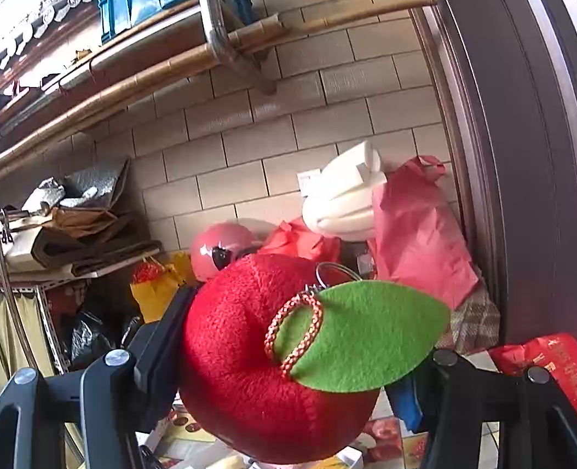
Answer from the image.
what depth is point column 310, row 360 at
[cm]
Point column 310, row 360 lies at roughly 7.6 centimetres from the camera.
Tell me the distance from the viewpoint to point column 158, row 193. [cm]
Seen from the camera, point column 158, row 193 lies at a depth of 131.0 centimetres.
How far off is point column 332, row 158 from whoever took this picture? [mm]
The estimated depth of point column 332, row 158 from the camera is 1148 millimetres.
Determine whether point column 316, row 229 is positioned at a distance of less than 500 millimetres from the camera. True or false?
false
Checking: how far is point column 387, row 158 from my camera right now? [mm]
Relative to the camera, point column 387, row 158 sits at a depth of 1107 millimetres.
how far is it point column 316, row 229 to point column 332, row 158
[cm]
From point column 316, row 229 to point column 332, row 158 it is 32.1 centimetres.
